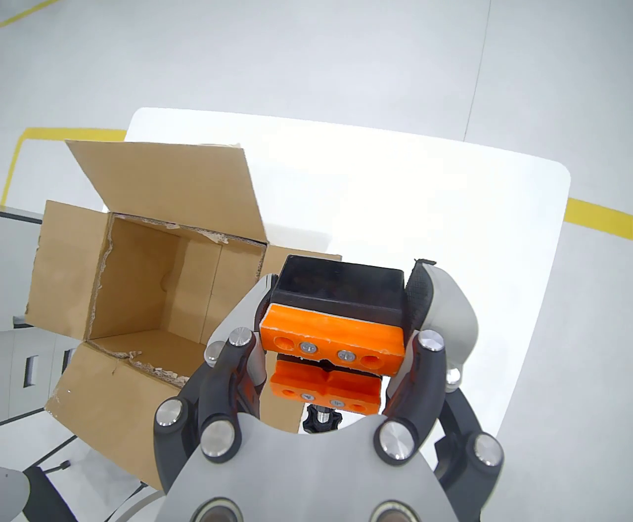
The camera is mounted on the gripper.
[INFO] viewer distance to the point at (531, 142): 92.2 centimetres
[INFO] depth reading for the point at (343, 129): 47.2 centimetres
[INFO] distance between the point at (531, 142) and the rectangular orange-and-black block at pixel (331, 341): 133.3 centimetres
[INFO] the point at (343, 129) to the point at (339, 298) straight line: 47.0 centimetres
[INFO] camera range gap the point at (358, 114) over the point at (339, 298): 100.0 centimetres
